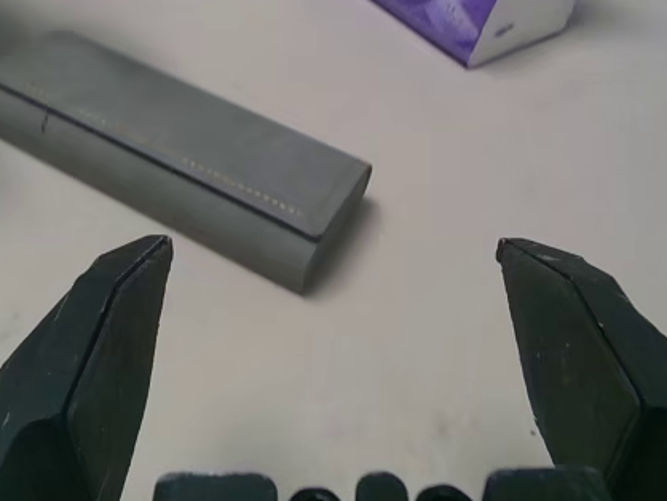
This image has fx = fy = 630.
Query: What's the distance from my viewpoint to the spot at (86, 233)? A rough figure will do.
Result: 9 inches
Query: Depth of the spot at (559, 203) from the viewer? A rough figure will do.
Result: 11 inches
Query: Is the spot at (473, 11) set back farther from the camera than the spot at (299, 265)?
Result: yes
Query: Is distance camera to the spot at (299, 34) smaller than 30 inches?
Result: yes
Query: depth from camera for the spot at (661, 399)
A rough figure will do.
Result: 3 inches
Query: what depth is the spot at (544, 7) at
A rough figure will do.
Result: 14 inches
